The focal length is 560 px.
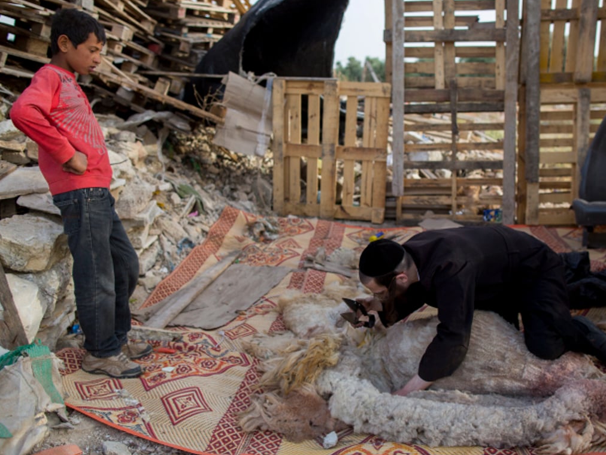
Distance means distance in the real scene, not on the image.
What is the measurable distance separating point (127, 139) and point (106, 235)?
10.8ft

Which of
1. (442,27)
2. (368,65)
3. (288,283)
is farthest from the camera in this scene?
(368,65)

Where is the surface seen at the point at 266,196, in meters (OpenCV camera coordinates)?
(-0.53, -0.45, 8.18)

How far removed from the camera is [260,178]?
330 inches

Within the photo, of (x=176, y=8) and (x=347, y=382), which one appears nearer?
(x=347, y=382)

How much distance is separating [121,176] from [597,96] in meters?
5.90

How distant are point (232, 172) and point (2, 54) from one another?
11.6ft

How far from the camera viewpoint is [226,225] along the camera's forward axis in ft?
21.5

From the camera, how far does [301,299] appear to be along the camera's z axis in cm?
460

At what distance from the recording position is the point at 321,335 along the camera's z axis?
3622 mm

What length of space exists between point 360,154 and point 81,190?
472cm

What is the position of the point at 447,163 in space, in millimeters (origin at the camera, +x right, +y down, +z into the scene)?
(1931, -851, 7396)

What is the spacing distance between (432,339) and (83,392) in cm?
207

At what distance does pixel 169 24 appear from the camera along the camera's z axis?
330 inches

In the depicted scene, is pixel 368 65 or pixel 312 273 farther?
pixel 368 65

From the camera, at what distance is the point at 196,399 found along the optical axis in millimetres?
3341

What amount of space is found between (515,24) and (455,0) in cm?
83

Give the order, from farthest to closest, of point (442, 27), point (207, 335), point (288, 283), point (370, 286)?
point (442, 27)
point (288, 283)
point (207, 335)
point (370, 286)

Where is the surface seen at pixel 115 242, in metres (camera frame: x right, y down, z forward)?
(-1.24, 0.10, 3.70)

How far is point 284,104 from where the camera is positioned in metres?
7.51

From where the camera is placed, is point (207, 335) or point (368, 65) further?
point (368, 65)

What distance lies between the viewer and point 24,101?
3.00 meters

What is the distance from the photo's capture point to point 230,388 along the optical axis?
3514 millimetres
